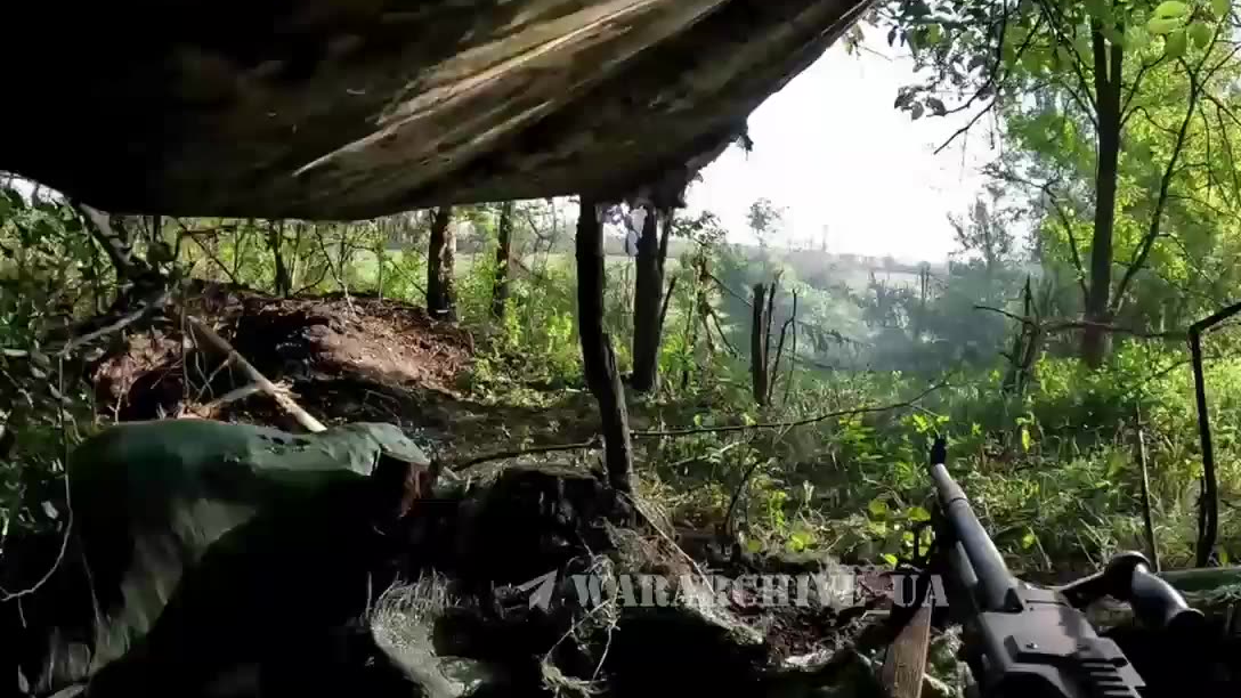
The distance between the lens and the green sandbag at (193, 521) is 179.5 centimeters.
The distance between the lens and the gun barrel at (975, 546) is 126.9 centimeters.
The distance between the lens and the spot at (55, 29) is 74.5 centimeters.
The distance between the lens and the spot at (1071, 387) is 257.6 centimeters.
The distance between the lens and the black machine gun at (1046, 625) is 105.1 centimeters.
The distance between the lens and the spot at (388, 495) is 176.0 centimeters.
